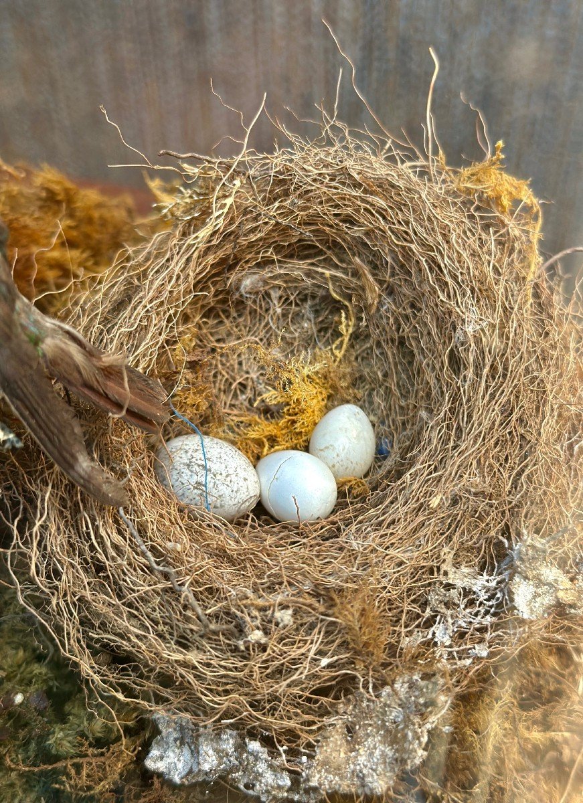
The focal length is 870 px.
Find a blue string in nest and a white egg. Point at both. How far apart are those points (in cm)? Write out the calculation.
Blue string in nest: pixel (203, 451), depth ≈ 17.3 cm
White egg: pixel (219, 478), depth ≈ 17.2 cm
Difference in the image plane ≈ 0.6 cm
Depth difference = 17.3 - 17.2 = 0.1 cm
Total distance = √(difference in the image plane² + depth difference²) = √(0.6² + 0.1²) = 0.6 cm
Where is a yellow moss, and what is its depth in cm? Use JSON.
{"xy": [294, 397], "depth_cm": 19.1}
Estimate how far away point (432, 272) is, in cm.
17.8
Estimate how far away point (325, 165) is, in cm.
17.9
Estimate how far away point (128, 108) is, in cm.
16.7
